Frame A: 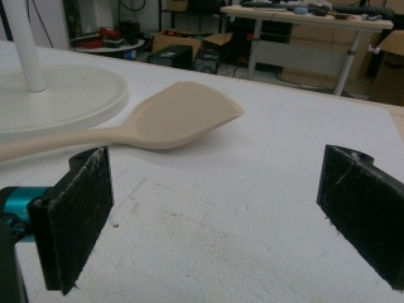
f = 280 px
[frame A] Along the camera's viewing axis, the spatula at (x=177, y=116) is 0.250 meters out.
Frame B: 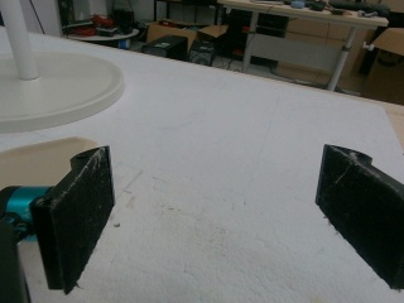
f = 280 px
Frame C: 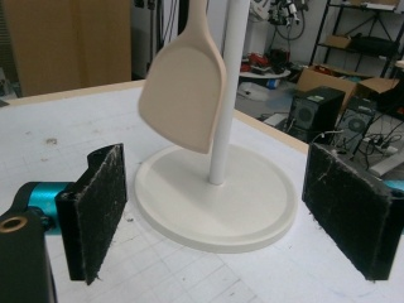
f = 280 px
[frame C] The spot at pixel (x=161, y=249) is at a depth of 0.273 meters.
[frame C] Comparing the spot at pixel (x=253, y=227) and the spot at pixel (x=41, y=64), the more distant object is the spot at pixel (x=41, y=64).
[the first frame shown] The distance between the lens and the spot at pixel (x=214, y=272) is 0.144 meters.
